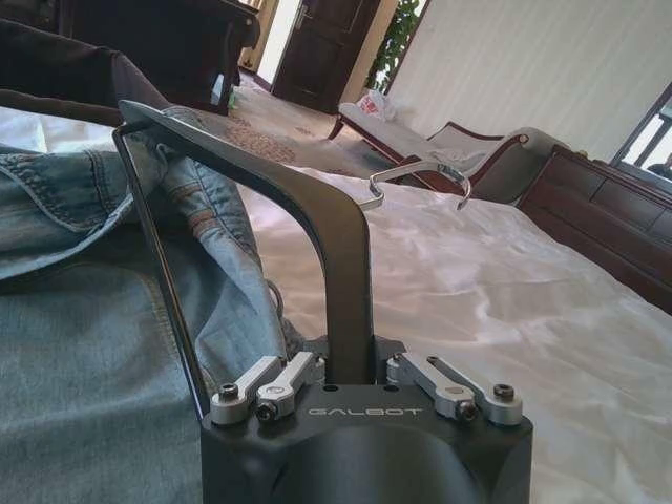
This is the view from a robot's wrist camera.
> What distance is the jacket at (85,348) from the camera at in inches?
13.2
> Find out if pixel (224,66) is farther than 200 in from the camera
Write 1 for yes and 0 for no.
0
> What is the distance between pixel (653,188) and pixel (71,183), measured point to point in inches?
114.8
